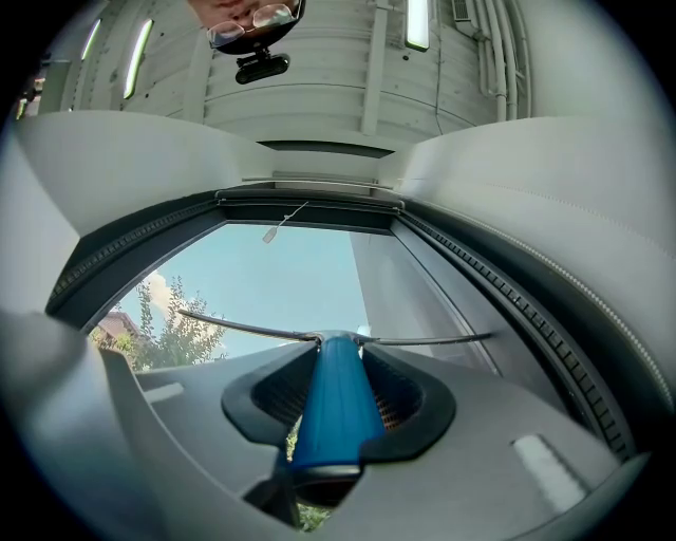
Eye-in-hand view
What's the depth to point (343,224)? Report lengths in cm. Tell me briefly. The camera sees point (343,224) at a depth of 57.3 cm.
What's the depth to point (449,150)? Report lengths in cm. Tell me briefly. The camera sees point (449,150) at a depth of 33.3 cm.
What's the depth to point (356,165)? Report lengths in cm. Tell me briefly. The camera sees point (356,165) at a depth of 108.4 cm.
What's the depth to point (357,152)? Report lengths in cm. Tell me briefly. The camera sees point (357,152) at a depth of 112.8 cm.
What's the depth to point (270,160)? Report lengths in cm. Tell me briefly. The camera sees point (270,160) at a depth of 92.9 cm.
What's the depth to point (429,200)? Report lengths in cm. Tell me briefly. The camera sees point (429,200) at a depth of 45.5 cm.
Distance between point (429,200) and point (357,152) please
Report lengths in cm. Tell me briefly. The direct distance between point (429,200) and point (357,152) works out to 98.4 cm.
